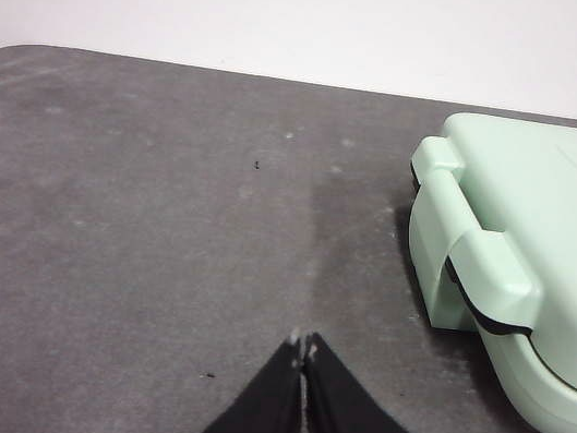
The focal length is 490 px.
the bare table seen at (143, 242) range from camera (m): 0.34
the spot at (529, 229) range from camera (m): 0.25
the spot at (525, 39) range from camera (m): 0.66
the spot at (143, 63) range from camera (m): 0.67
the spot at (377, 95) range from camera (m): 0.68
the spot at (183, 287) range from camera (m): 0.30
